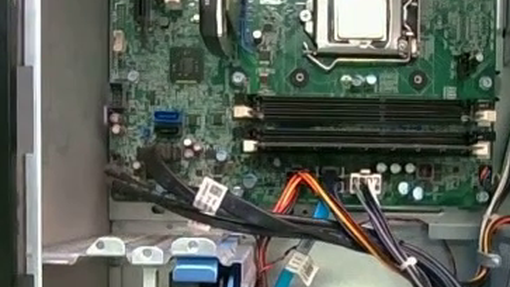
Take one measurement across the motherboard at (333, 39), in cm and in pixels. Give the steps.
Physical span ≈ 24.4 cm
Opposite edges: (111, 35), (495, 42)
Span in the image = √((495 − 111)² + (42 − 35)²) = 384 px
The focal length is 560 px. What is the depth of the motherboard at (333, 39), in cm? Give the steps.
Distance from the camera = focal length × physical span ÷ span in the image = 560 × 24.4 ÷ 384 = 35.6 cm
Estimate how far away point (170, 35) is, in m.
0.352
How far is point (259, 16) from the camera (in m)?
0.352
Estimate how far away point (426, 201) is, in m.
0.359
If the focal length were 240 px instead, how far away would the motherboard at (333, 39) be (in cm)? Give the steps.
Distance from the camera = focal length × physical span ÷ span in the image = 240 × 24.4 ÷ 384 = 15.2 cm
